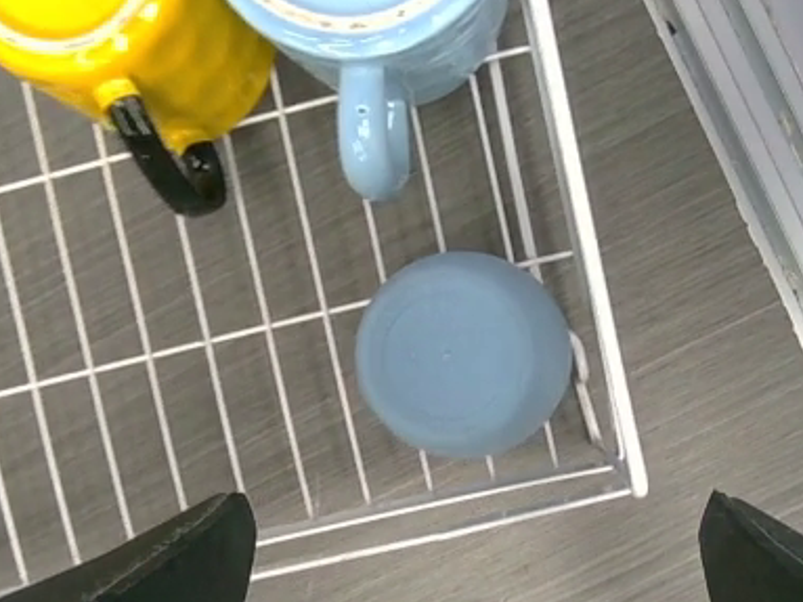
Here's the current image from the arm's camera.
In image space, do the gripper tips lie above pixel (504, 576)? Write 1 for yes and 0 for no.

1

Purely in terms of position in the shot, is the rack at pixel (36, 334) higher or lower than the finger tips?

higher

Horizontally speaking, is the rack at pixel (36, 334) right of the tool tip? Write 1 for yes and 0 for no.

0

